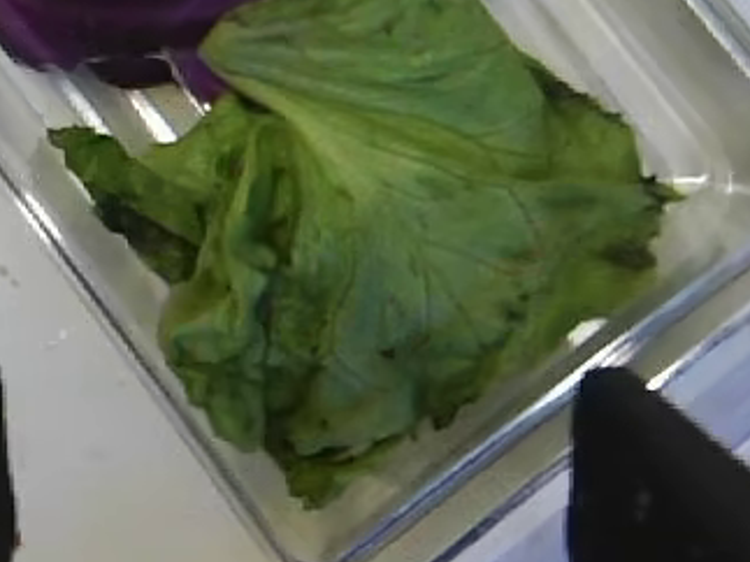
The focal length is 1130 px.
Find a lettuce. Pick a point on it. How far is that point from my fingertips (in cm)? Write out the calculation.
Where the fingertips would meet: at (290, 453), depth ≈ 11.9 cm
Lettuce: at (386, 226), depth ≈ 23.3 cm
Forward = object depth − fingertip depth = 23.3 − 11.9 = 11.4 cm
Right of the fingertips ≈ 2.0 cm
Down from the fingertips ≈ -1.5 cm
Total distance = √(forward² + right² + down²) = √(11.4² + 2.0² + (-1.5)²) = 11.7 cm
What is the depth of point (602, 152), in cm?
25.3
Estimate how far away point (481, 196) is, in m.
0.237
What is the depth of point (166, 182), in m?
0.243
